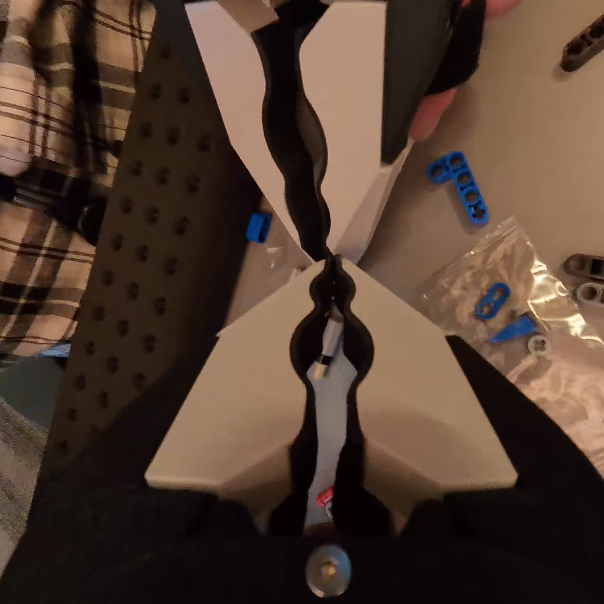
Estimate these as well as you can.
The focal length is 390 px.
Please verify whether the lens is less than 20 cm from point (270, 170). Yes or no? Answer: Yes.
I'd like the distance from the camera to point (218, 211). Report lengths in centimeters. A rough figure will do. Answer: The depth of point (218, 211) is 20 cm.
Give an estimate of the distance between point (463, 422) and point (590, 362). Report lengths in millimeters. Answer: The Euclidean distance from point (463, 422) to point (590, 362) measures 92 mm.
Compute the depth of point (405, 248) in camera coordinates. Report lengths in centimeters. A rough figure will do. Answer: Measured from the camera, point (405, 248) is 17 cm away.
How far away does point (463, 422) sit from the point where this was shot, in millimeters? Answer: Point (463, 422) is at a depth of 72 mm.
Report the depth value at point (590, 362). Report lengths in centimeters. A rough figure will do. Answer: The estimated depth of point (590, 362) from the camera is 13 cm.
